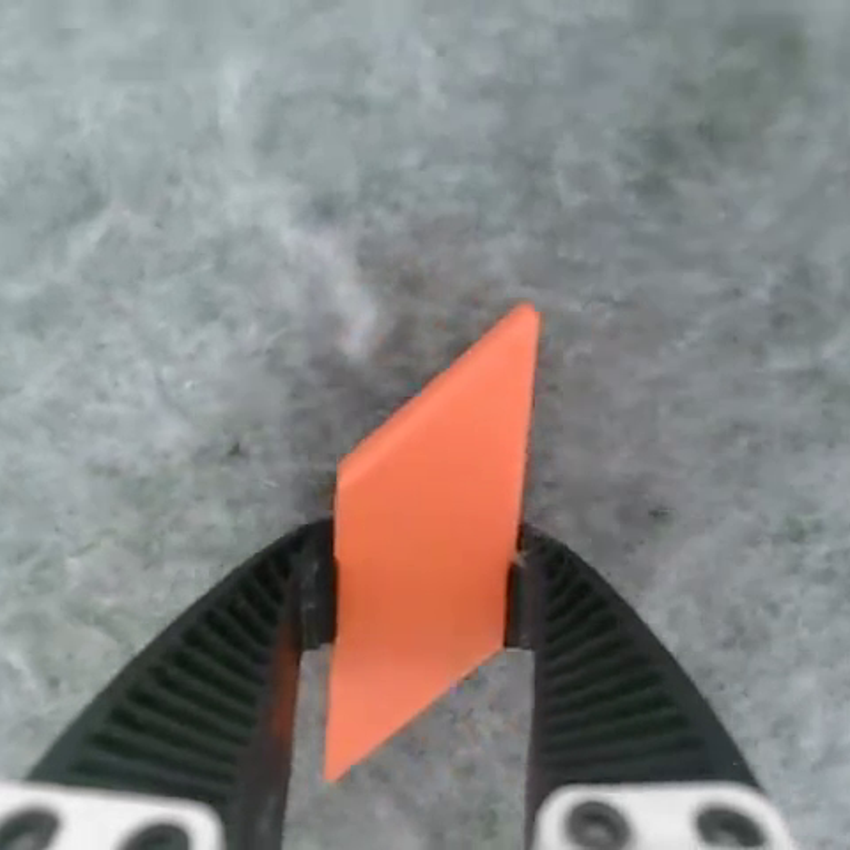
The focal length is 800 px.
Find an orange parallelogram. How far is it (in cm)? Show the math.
Location: (431, 487)
Opposite edges: (335, 532), (514, 551)
Apparent size = sqrt((514 - 335)**2 + (551 - 532)**2) = 180 px
Real size ~ 2.6 cm
Depth = focal length * real size / apparent size = 800 * 2.6 / 180 = 11.6 cm
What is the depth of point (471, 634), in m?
0.119
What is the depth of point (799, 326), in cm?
12.1
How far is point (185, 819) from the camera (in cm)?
7.3
